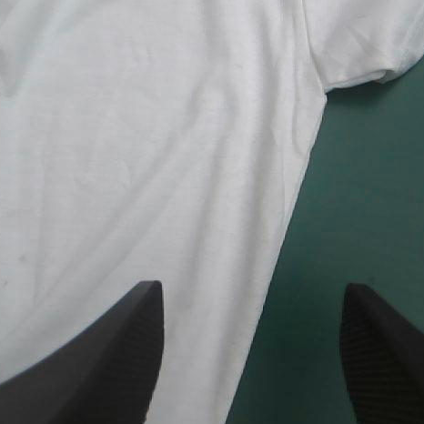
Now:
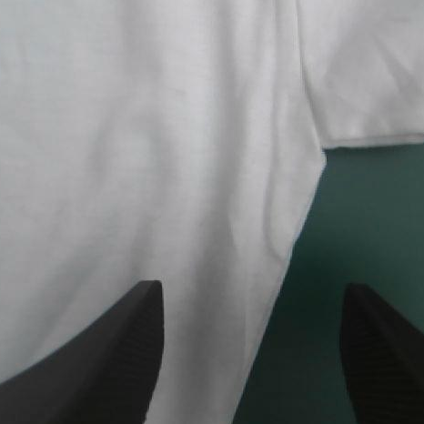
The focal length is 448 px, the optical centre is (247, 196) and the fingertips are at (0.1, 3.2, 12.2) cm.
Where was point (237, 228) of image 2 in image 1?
[277, 134]
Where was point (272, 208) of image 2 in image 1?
[296, 125]
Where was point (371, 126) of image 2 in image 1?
[350, 73]
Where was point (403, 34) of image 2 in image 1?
[363, 22]
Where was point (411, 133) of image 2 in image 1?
[372, 71]
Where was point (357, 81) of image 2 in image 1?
[341, 49]
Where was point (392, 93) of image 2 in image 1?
[360, 54]
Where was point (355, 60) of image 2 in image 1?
[339, 39]
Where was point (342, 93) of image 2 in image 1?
[333, 56]
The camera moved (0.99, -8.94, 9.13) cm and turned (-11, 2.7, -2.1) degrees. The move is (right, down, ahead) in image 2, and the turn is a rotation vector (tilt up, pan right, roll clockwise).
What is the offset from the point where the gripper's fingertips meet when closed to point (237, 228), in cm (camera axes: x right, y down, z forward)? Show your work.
In image 1: (277, 134)
Lens distortion: small
Without the rotation = (277, 134) rotated by (11, -2.7, 2.1) degrees = (261, 44)
Parallax in y = 44 - 228 = -184 px
Pixels from centre = 44 - 196 = -152 px
Depth = (focal length * move down - pixels from centre * move ahead) / parallax = (448 * (-8.94) - (-152) * 9.13) / (-184) = (-4005.12 - (-1387.76)) / (-184) = -2617.36 / (-184) = 14.2 cm
Right of the camera = (x - centre x) * depth / focal length = (237 - 247) * 14.2 / 448 = -0.3 cm
Down from the camera = (y - centre y) * depth / focal length = (228 - 196) * 14.2 / 448 = 1.0 cm
From the fingertips = (right, down, depth) - fingertips = (-0.3, 1.0, 14.2) - (0.1, 3.2, 12.2) = (-0.4, -2.2, 2.0) cm
Between the fingers? no
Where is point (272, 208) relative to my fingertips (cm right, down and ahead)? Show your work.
In image 1: (296, 125)
Lens distortion: small
Without the rotation = (296, 125) rotated by (11, -2.7, 2.1) degrees = (281, 35)
Parallax in y = 35 - 208 = -173 px
Pixels from centre = 35 - 196 = -161 px
Depth = (focal length * move down - pixels from centre * move ahead) / parallax = (448 * (-8.94) - (-161) * 9.13) / (-173) = (-4005.12 - (-1469.93)) / (-173) = -2535.19 / (-173) = 14.7 cm
Right of the camera = (x - centre x) * depth / focal length = (272 - 247) * 14.7 / 448 = 0.8 cm
Down from the camera = (y - centre y) * depth / focal length = (208 - 196) * 14.7 / 448 = 0.4 cm
From the fingertips = (right, down, depth) - fingertips = (0.8, 0.4, 14.7) - (0.1, 3.2, 12.2) = (0.7, -2.8, 2.5) cm
Between the fingers? no
